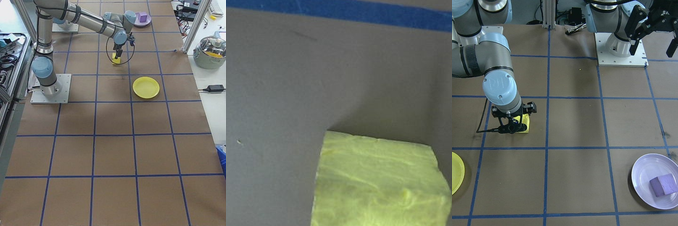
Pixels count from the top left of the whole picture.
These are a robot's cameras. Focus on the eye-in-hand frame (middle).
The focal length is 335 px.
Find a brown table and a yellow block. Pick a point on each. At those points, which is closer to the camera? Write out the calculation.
Brown table: pixel (270, 125), depth ≈ 19.3 cm
Yellow block: pixel (376, 225), depth ≈ 15.0 cm
Depths: 15.0 < 19.3
Closer: yellow block
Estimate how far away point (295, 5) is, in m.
0.166
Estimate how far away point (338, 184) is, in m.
0.141
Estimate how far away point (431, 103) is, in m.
0.185
